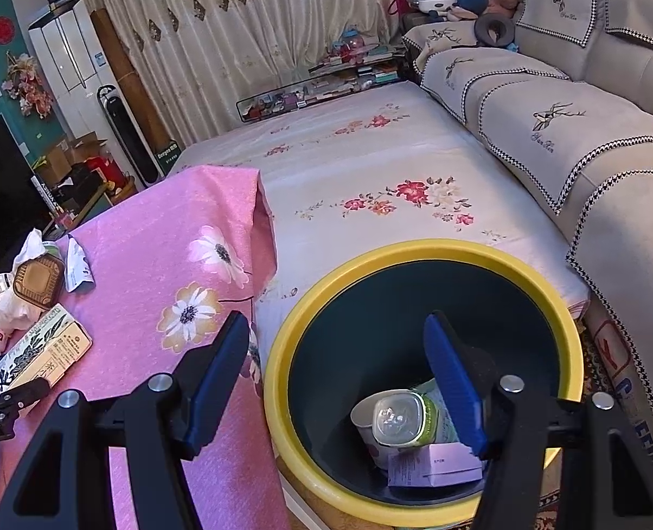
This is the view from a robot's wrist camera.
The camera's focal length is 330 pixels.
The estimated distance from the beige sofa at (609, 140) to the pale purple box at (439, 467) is 847 millimeters.
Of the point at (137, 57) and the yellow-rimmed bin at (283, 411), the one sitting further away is the point at (137, 57).
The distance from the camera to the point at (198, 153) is 2171 millimeters.
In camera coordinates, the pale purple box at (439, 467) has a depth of 221 millimeters.
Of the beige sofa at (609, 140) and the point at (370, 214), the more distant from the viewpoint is the point at (370, 214).
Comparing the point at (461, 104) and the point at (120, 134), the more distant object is the point at (120, 134).
